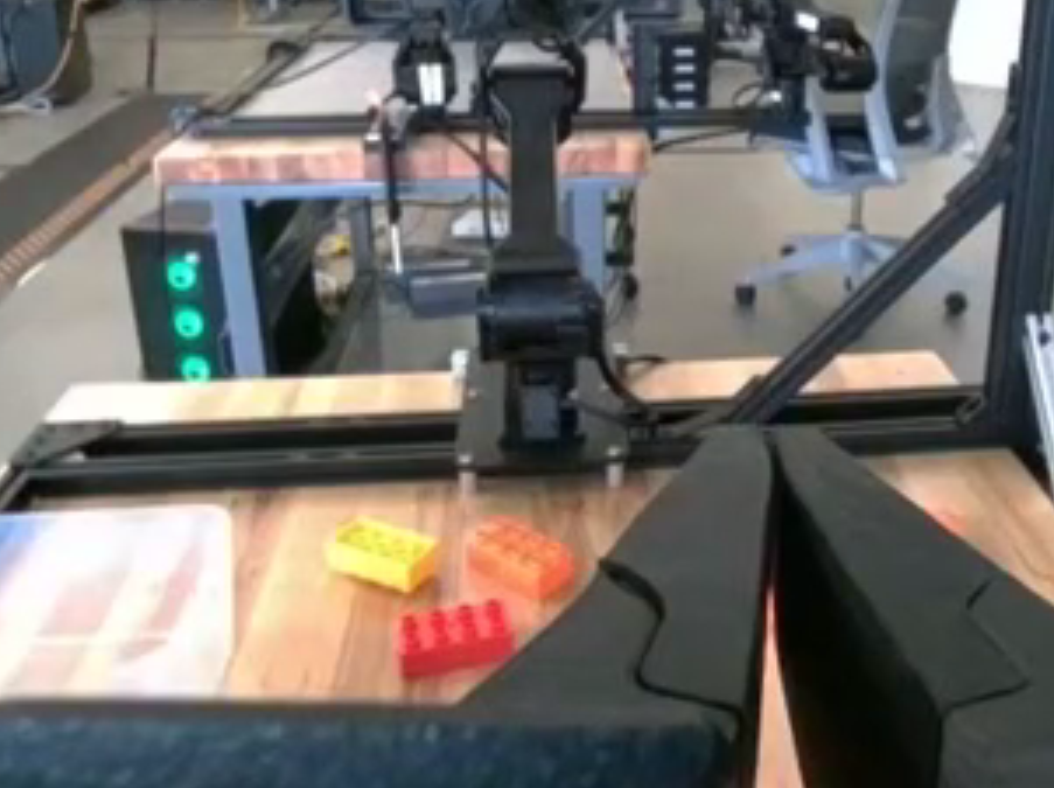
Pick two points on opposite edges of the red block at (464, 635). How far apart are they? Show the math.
Real size ≈ 6.2 cm
Opposite edges: (396, 649), (510, 627)
Apparent size = √((510 − 396)² + (649 − 627)²) = 116 px
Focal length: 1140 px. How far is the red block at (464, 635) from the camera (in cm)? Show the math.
Depth = focal length × real size ÷ apparent size = 1140 × 6.2 ÷ 116 = 60.9 cm
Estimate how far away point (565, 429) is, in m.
0.826
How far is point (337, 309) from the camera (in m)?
2.752
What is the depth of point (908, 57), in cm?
250.5
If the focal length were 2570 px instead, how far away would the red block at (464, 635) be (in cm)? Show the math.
Depth = focal length × real size ÷ apparent size = 2570 × 6.2 ÷ 116 = 137.4 cm
